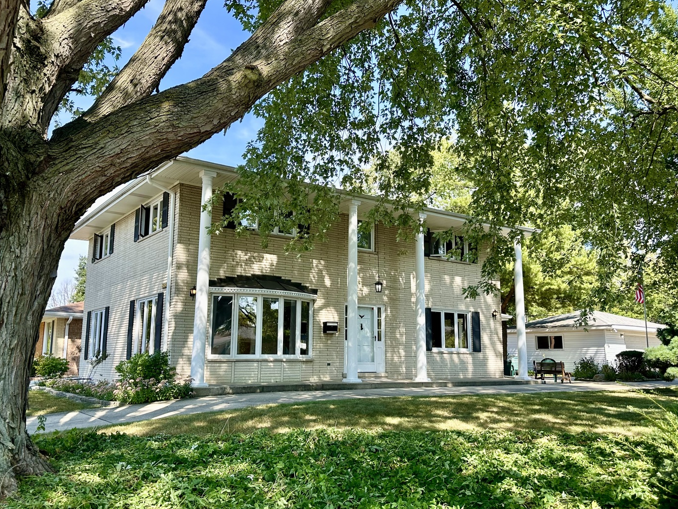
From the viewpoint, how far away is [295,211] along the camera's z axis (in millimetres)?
9756

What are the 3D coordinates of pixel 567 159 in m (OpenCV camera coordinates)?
(3.97, -1.65, 9.20)

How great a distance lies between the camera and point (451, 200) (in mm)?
31260

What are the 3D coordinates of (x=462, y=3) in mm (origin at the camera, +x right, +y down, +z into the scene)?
(2048, -4169, 8840)

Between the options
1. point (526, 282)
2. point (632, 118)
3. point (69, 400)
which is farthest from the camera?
point (526, 282)

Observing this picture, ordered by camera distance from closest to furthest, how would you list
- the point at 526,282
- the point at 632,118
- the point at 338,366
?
the point at 632,118, the point at 338,366, the point at 526,282

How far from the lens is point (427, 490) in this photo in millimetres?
3862

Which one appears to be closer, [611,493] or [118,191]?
[611,493]

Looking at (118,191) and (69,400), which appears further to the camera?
(118,191)

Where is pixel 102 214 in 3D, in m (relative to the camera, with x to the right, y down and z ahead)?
(-7.87, -1.34, 17.73)

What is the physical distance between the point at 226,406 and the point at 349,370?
5453 mm

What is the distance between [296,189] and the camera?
374 inches

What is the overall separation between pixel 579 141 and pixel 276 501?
7364 millimetres

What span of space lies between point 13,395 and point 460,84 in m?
8.22

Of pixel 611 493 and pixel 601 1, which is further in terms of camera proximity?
pixel 601 1

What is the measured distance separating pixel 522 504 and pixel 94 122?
13.5 ft

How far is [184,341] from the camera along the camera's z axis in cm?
1355

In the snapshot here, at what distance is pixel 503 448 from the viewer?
536 centimetres

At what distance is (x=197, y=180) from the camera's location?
14214 mm

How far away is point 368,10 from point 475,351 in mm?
15804

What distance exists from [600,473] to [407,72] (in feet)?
23.0

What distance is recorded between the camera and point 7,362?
377 centimetres

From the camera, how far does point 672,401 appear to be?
23.2ft
